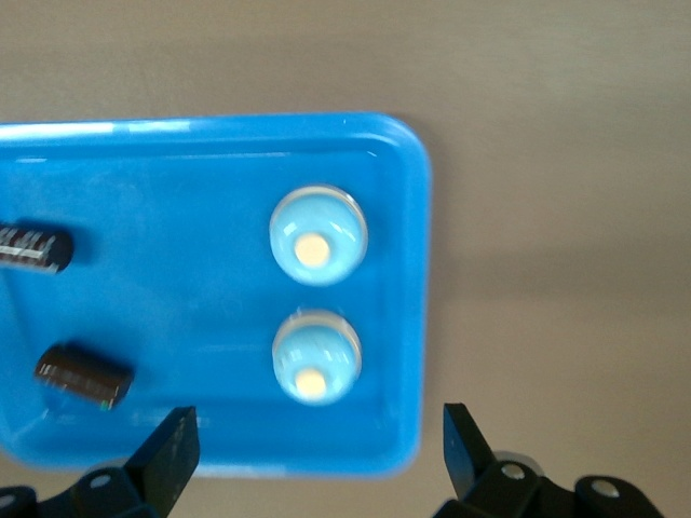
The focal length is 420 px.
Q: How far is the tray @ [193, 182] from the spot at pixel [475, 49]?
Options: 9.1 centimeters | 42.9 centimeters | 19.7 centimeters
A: 19.7 centimeters
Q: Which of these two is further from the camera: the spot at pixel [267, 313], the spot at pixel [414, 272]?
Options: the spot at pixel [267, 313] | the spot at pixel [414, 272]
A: the spot at pixel [267, 313]
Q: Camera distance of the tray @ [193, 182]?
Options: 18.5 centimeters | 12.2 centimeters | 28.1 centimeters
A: 28.1 centimeters
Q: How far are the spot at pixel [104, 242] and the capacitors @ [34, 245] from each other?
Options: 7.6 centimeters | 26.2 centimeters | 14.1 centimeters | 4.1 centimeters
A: 4.1 centimeters
